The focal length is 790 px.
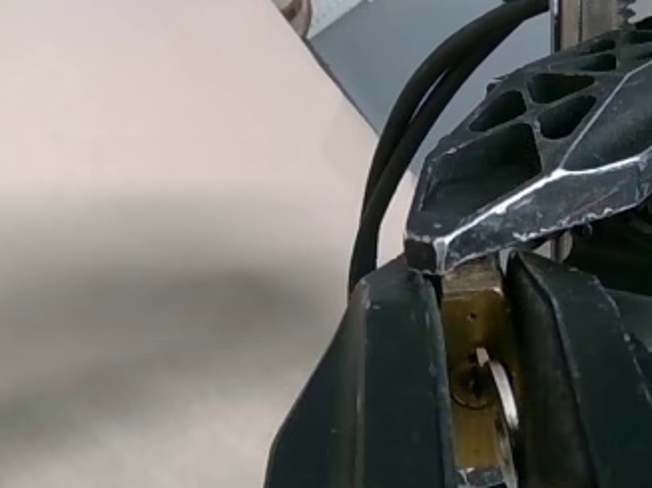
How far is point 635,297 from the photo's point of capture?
14.3cm

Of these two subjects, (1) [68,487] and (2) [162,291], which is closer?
(1) [68,487]

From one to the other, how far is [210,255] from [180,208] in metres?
0.027

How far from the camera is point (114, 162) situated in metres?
0.363

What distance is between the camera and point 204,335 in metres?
0.347

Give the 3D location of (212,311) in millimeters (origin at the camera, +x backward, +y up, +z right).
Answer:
(-361, -30, -50)

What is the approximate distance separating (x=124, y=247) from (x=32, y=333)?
0.069m

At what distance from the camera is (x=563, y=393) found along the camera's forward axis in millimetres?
70

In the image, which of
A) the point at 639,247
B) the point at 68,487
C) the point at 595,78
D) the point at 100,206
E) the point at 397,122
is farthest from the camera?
the point at 100,206

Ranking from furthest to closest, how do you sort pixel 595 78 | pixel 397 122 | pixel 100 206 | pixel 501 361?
pixel 100 206, pixel 397 122, pixel 595 78, pixel 501 361

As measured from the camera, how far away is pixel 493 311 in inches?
3.54

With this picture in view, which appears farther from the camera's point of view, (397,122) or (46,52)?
(46,52)

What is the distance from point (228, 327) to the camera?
0.363 meters

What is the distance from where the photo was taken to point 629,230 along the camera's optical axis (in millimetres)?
150

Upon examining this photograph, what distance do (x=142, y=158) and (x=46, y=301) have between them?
4.35 inches

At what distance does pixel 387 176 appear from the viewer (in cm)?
22.2

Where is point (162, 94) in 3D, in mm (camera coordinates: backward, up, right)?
(-425, 80, -86)

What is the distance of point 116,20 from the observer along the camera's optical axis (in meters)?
0.430

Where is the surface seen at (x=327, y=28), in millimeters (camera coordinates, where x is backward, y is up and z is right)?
(-1134, 311, 4)

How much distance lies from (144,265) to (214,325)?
0.041 meters

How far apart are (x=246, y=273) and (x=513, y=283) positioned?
31.0 centimetres

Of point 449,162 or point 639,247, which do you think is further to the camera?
point 639,247

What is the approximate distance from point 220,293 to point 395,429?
311 mm
